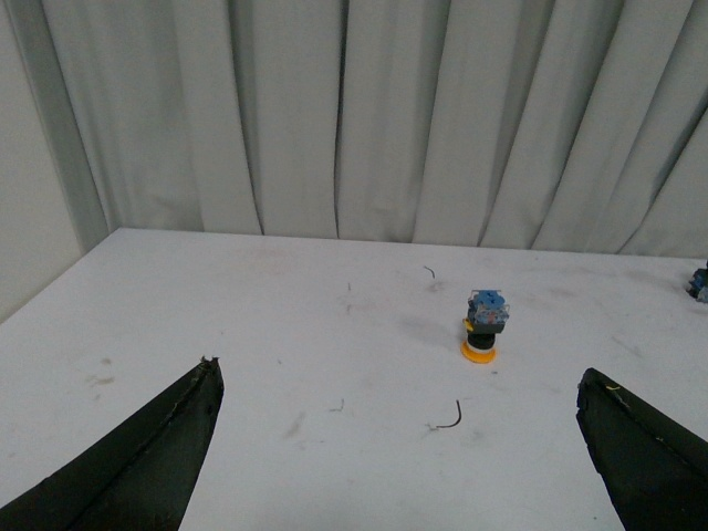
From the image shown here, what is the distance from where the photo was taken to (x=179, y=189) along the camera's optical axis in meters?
0.69

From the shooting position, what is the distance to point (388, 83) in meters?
0.56

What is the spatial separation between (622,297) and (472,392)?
1.032ft

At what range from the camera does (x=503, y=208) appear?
666 mm

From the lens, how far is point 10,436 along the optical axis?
1.240 feet

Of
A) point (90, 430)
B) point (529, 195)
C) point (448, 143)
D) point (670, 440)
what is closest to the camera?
point (670, 440)

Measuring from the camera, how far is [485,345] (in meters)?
0.47

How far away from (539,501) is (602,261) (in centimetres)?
47.1

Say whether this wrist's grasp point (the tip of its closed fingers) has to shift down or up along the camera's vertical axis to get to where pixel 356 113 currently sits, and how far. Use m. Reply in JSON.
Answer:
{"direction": "up", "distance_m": 0.233}

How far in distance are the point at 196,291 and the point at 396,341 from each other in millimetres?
271

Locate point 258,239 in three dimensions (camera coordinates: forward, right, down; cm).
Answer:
(71.0, -15.5, -5.2)

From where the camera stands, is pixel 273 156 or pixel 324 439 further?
pixel 273 156

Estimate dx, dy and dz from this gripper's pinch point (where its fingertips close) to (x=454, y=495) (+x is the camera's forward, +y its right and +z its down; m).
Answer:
(0.247, 0.070, 0.156)

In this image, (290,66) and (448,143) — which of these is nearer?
(290,66)

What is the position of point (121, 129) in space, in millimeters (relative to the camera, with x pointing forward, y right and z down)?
(616, -329, -200)

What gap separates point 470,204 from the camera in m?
0.66

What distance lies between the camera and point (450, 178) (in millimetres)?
632

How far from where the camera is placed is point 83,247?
2.120ft

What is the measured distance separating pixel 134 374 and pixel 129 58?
40.2cm

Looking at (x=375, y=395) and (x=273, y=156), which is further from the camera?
(x=273, y=156)

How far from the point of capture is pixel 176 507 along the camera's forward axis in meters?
0.08

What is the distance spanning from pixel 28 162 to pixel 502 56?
1.941 feet

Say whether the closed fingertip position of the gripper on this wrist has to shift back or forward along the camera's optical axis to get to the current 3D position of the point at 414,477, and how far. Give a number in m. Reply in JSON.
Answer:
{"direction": "forward", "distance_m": 0.260}

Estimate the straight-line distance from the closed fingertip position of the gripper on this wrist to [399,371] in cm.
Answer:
37.8

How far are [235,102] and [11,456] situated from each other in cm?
45.3

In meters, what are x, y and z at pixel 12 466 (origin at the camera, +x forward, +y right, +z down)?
(0.355, -0.277, 0.157)

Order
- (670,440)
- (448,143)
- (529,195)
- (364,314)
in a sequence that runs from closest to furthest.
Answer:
(670,440)
(364,314)
(448,143)
(529,195)
